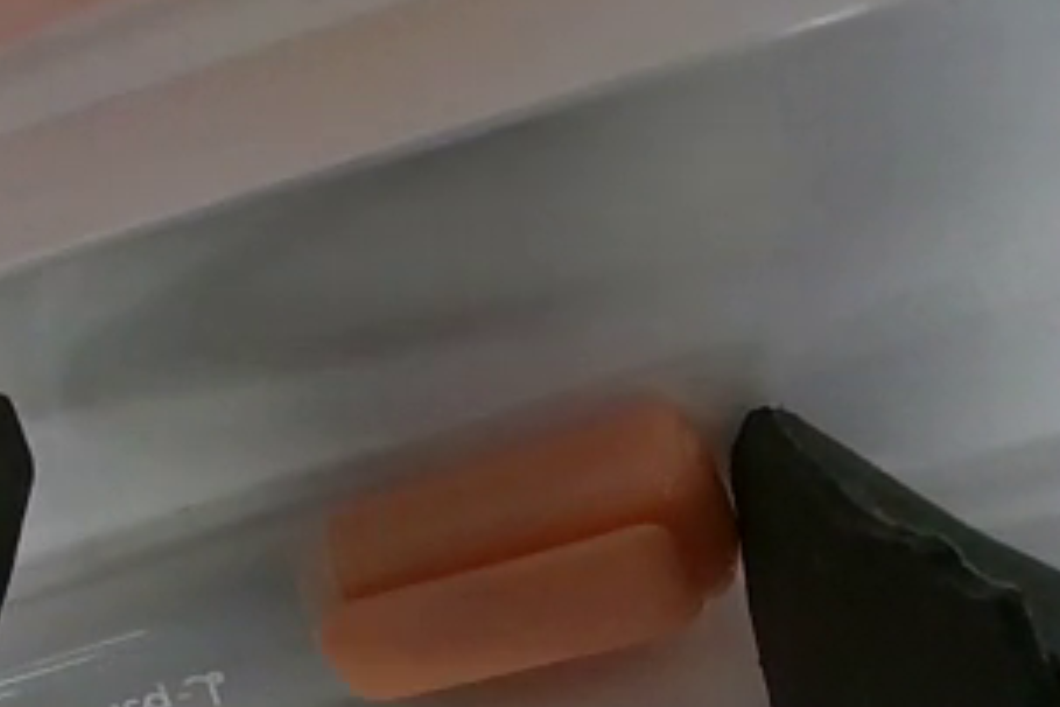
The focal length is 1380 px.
Q: Is the orange cap near (585, 540) small enough across to fit a 0.037 meters opening? Write 1 for yes and 0 for no.
A: 1
Q: Along whichever side is longest, how long is the orange cap near (585, 540)? Answer in a sentence.
A: It comes to about 0.045 meters.
